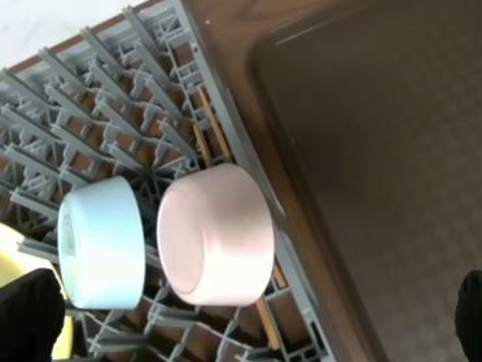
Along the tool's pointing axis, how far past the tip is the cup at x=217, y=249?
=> about 163 millimeters
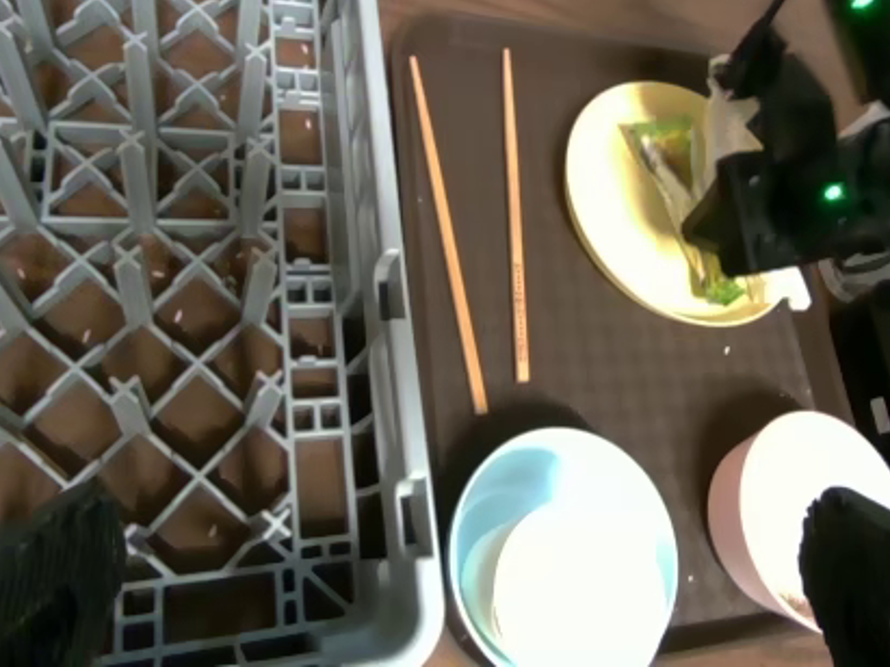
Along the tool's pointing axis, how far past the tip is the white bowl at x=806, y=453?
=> about 249 millimeters
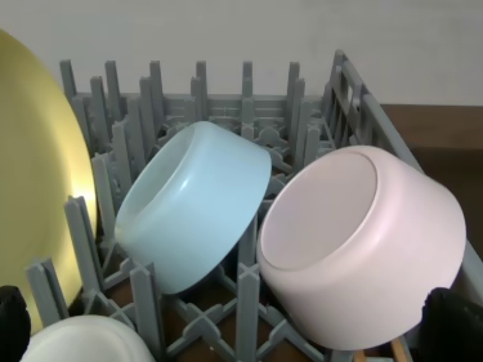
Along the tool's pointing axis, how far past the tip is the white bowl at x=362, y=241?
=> about 87 millimeters
